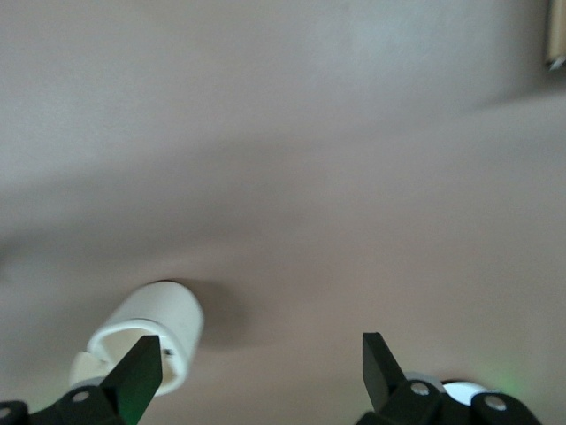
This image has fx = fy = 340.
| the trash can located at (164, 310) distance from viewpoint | 51.2cm |
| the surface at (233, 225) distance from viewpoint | 55.8cm |
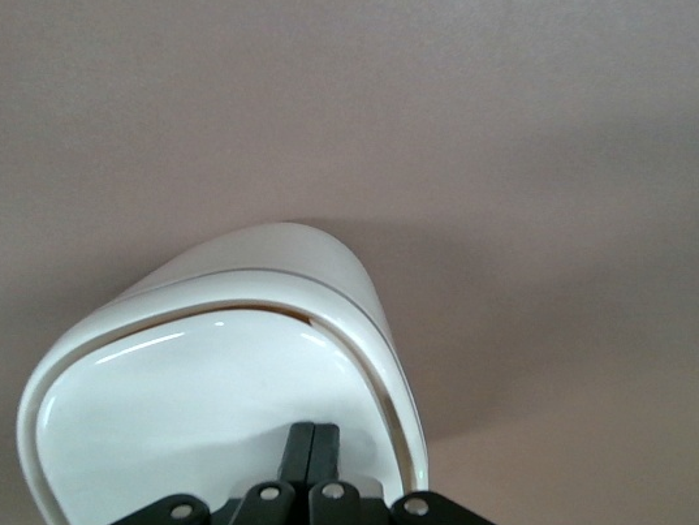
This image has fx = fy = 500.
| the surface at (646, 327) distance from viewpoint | 29.3cm |
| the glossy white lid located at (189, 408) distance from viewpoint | 14.3cm |
